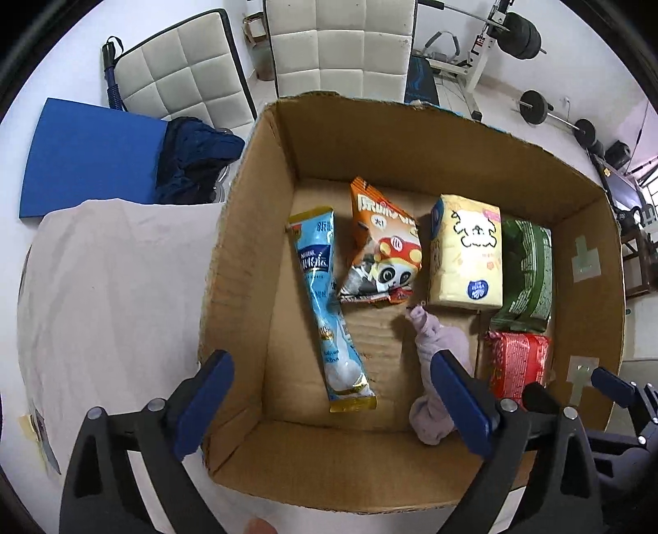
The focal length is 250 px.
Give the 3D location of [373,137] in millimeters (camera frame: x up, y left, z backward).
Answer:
(111, -34, -173)

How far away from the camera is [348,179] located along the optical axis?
0.231 m

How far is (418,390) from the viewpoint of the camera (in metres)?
0.193

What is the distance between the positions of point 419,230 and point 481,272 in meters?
0.073

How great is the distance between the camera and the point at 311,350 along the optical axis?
209mm

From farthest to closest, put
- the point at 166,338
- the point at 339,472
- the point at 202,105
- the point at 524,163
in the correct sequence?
the point at 202,105 > the point at 166,338 > the point at 524,163 > the point at 339,472

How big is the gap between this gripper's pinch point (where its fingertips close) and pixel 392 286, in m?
0.069

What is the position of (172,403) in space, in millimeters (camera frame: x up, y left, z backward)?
(-42, 53, -65)

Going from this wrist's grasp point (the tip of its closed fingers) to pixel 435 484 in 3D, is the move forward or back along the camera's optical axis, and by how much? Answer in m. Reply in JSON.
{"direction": "back", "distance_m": 0.027}

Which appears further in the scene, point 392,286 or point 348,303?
point 348,303

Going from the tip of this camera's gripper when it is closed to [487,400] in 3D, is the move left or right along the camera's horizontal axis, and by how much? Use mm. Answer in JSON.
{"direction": "right", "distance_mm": 54}

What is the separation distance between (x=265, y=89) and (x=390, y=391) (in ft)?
5.574

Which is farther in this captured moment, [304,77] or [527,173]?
[304,77]

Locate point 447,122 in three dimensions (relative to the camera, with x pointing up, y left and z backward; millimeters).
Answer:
(113, -84, -141)

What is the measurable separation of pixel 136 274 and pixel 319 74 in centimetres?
69.1

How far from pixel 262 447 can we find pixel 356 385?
84 mm

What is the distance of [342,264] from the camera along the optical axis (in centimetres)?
21.6

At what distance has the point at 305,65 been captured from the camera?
516 millimetres

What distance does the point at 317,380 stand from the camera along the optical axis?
203 millimetres

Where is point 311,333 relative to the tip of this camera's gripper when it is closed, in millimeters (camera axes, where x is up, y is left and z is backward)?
(-12, 16, -81)

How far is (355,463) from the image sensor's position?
5.31 inches

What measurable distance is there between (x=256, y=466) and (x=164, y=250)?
236 mm

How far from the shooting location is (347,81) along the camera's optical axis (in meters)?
0.566

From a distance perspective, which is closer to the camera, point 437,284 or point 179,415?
point 179,415

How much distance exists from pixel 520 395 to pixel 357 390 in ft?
0.487

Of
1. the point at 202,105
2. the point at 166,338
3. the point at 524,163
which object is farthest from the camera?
the point at 202,105

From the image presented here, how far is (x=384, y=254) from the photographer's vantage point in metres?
0.170
